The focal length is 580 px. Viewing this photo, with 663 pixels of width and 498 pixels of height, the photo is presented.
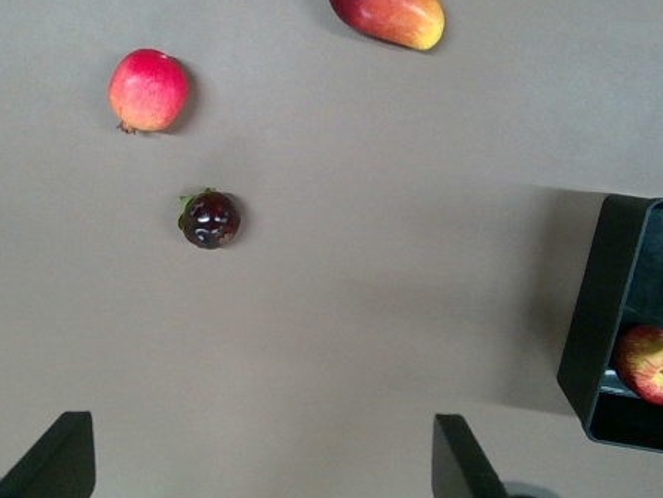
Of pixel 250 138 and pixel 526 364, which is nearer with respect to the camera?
pixel 250 138

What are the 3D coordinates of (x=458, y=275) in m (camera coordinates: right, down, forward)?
(0.139, 0.029, 0.646)

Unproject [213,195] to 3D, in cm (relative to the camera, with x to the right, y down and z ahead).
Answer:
(-12.3, -5.6, 59.1)

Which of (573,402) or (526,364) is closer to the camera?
(573,402)

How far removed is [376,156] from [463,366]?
0.260 m

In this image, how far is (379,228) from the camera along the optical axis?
2.077 ft

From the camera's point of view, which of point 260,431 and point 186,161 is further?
point 260,431

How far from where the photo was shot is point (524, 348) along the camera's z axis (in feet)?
2.191

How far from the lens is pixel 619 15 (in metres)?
0.582

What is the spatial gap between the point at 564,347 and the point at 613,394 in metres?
0.081

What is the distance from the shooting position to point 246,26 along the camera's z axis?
0.581 metres

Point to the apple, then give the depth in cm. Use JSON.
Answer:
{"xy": [657, 364], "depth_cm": 60.2}

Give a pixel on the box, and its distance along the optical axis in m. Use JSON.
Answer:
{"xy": [592, 309], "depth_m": 0.610}

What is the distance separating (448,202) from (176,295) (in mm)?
320

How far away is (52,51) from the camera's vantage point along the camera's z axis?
587mm

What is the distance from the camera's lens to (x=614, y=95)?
60.0 cm

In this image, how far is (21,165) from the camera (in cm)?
61.6

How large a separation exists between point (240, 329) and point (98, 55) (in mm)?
337

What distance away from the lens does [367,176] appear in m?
0.619
